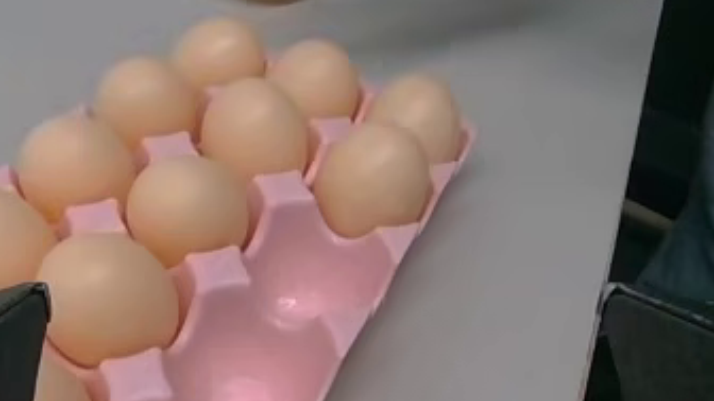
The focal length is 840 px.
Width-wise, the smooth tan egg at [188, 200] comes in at 3.9cm.
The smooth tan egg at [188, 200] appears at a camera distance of 25.6cm.
